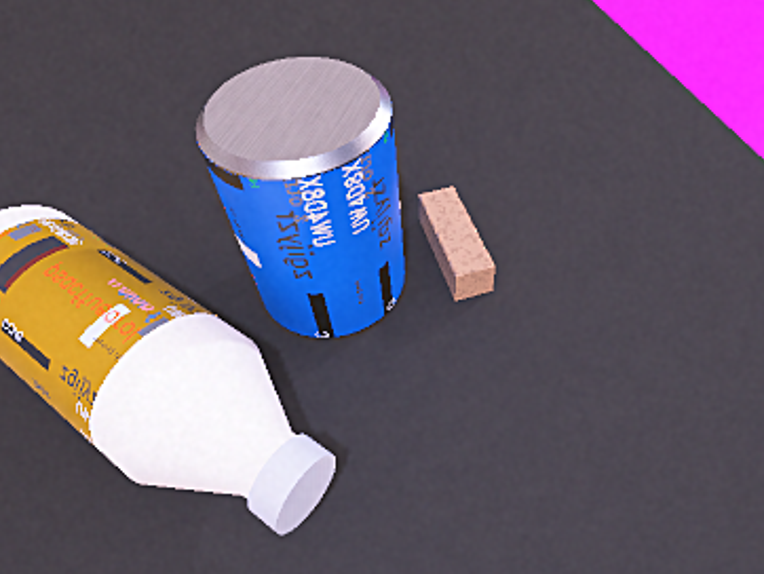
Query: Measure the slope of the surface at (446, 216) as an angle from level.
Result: About 0 deg
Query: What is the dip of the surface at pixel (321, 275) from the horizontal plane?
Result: About 90 deg
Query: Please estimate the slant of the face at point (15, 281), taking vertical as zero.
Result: About 74 deg
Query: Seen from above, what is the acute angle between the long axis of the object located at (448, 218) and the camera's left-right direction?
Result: About 75 deg
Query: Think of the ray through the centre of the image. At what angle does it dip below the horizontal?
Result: About 53 deg
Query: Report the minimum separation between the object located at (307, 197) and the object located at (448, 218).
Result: About 0.018 m
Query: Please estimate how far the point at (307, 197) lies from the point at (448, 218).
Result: About 0.109 m
